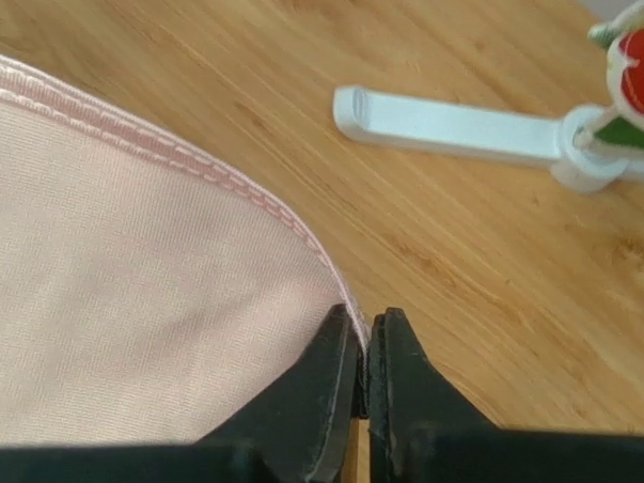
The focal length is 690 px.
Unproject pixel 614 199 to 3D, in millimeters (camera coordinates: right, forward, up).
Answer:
(215, 493, 31)

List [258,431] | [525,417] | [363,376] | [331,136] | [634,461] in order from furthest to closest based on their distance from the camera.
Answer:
[331,136] > [525,417] > [363,376] > [258,431] > [634,461]

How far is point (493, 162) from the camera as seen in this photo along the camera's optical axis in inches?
19.00

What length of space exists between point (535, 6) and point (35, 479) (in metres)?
0.56

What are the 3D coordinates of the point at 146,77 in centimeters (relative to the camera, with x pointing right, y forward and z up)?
(-11.2, 45.2, 10.6)

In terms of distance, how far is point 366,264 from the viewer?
444mm

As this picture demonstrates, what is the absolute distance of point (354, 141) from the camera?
467 millimetres

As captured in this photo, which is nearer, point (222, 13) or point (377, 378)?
point (377, 378)

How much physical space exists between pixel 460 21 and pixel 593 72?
11.2 centimetres

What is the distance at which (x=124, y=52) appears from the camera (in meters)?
0.45

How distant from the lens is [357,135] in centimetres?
45.4

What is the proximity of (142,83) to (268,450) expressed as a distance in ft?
1.34

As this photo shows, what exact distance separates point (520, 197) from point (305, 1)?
0.675ft

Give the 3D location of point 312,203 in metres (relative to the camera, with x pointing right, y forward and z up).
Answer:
(-0.006, 0.449, 0.025)

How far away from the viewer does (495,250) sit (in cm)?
46.3

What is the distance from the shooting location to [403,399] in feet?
0.31

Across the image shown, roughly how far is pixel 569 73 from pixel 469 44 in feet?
0.27

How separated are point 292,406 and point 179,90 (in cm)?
39.1

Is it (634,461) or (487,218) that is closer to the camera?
(634,461)

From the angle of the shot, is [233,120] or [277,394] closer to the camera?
[277,394]

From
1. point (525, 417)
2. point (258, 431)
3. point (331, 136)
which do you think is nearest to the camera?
point (258, 431)

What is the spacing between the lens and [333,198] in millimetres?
453

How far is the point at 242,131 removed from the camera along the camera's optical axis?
1.490ft
